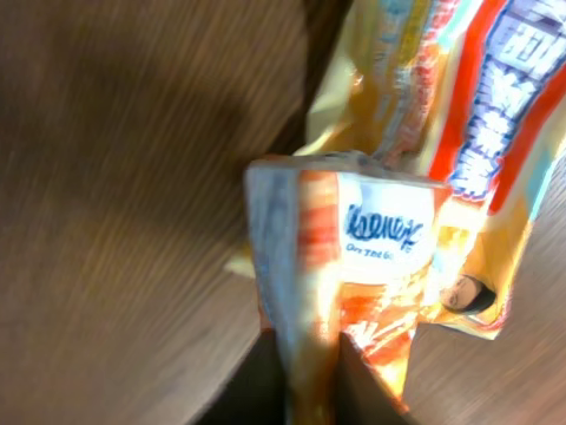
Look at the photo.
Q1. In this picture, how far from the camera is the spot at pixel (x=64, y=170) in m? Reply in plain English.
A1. Somewhere near 0.171 metres.

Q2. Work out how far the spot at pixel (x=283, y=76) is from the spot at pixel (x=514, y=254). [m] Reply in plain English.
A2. They're about 0.115 metres apart.

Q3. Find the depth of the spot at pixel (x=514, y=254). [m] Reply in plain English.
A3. Approximately 0.143 metres.

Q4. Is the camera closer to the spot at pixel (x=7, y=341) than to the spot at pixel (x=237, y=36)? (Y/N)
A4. N

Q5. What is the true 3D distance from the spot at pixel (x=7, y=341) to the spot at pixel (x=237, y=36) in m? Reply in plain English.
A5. The distance is about 0.201 metres.

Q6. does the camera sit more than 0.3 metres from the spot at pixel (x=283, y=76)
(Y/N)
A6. N

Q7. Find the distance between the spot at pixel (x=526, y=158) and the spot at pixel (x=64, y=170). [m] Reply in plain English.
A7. About 0.190 metres, straight-line.

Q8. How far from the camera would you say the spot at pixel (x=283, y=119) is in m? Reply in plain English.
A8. Close to 0.163 metres.

